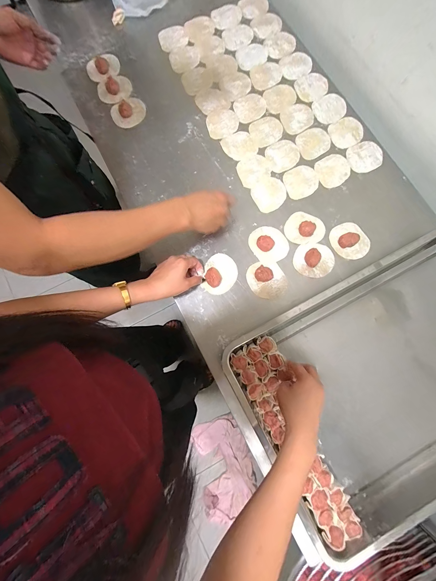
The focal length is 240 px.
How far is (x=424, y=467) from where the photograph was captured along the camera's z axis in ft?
1.391

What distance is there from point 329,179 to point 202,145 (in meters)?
0.306

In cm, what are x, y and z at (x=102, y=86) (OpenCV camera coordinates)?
(-28.1, -49.9, 58.7)

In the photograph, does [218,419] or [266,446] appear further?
[218,419]

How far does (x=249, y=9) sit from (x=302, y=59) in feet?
0.667

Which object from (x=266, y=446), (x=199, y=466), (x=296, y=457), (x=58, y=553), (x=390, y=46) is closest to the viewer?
(x=58, y=553)

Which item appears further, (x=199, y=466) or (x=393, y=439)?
(x=199, y=466)

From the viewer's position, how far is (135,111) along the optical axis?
0.584 m

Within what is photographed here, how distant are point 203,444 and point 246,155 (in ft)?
3.909

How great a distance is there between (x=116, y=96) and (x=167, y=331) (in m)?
0.872

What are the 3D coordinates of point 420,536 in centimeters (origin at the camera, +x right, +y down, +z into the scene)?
(42.8, 52.1, 50.8)

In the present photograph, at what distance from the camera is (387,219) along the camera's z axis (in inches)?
20.94

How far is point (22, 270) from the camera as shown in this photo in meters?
0.300

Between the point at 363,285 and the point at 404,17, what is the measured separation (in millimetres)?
573

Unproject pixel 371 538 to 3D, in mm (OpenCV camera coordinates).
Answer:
(245, 397, 384)

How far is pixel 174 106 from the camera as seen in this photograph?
23.47 inches

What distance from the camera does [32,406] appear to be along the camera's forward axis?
15.8 cm

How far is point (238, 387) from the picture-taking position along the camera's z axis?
43.3cm

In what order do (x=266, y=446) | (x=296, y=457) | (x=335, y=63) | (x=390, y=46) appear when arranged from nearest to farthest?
1. (x=296, y=457)
2. (x=266, y=446)
3. (x=390, y=46)
4. (x=335, y=63)

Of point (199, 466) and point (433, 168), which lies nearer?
point (433, 168)

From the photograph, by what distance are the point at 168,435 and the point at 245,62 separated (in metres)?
1.237

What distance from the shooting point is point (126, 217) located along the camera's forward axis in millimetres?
350

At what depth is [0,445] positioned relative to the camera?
0.451ft
